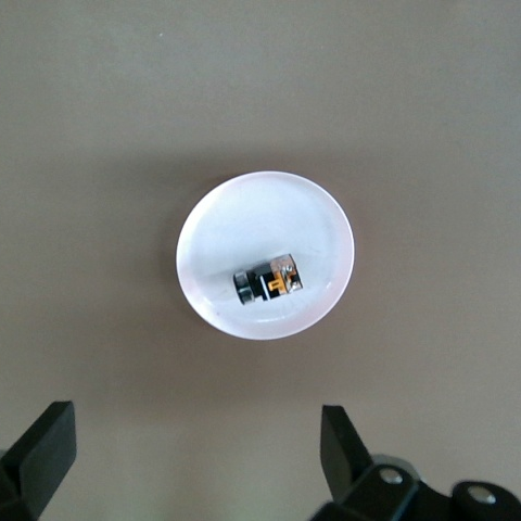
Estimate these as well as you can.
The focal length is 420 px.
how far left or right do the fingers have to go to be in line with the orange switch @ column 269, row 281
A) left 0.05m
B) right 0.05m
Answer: B) right 0.05m
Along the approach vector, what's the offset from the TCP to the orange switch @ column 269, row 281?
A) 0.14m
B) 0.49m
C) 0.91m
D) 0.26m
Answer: D) 0.26m
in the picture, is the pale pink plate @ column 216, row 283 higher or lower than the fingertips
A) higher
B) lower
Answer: A) higher
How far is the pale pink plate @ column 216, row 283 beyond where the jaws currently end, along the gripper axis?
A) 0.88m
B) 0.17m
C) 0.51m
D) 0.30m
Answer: D) 0.30m
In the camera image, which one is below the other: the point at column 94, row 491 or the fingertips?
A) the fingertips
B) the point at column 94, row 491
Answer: B) the point at column 94, row 491
